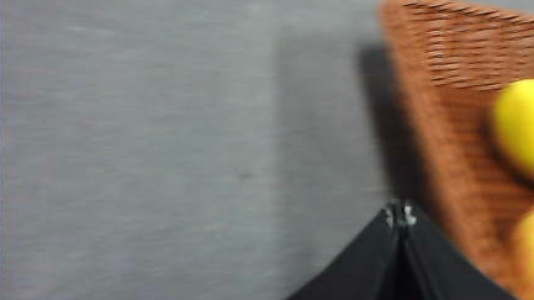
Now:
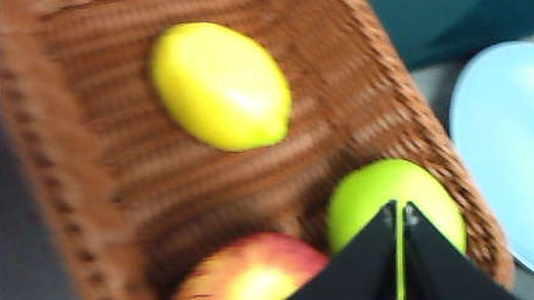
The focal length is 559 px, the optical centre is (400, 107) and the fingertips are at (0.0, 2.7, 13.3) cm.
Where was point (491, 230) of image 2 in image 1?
out of view
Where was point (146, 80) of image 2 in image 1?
[484, 137]
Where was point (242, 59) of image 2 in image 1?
out of view
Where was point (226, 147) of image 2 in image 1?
out of view
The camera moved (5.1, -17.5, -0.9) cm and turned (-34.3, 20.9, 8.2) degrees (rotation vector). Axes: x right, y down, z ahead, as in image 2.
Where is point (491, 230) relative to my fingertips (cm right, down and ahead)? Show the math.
In image 1: out of view, so can't triangulate
Depth ~ 31.8 cm
Right of the camera = (x - centre x) * depth / focal length = (491 - 400) * 31.8 / 559 = 5.2 cm
Down from the camera = (y - centre y) * depth / focal length = (230 - 107) * 31.8 / 559 = 7.0 cm
From the fingertips = (right, down, depth) - fingertips = (5.2, 7.0, 31.8) - (0.0, 2.7, 13.3) = (5.2, 4.3, 18.5) cm
Between the fingers? no
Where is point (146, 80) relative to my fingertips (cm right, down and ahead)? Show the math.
In image 1: (484, 137)
Lens distortion: small
Without the rotation = (484, 137) rotated by (34.3, -20.9, -8.2) degrees = (244, -236)
Parallax in y = -236 - 80 = -316 px
Pixels from centre = -236 - 107 = -343 px
Depth = (focal length * move down - pixels from centre * move ahead) / parallax = (559 * (-17.5) - (-343) * (-0.9)) / (-316) = (-9782.5 - 308.7) / (-316) = -10091.2 / (-316) = 31.9 cm
Right of the camera = (x - centre x) * depth / focal length = (146 - 400) * 31.9 / 559 = -14.5 cm
Down from the camera = (y - centre y) * depth / focal length = (80 - 107) * 31.9 / 559 = -1.5 cm
From the fingertips = (right, down, depth) - fingertips = (-14.5, -1.5, 31.9) - (0.0, 2.7, 13.3) = (-14.5, -4.2, 18.6) cm
Between the fingers? no
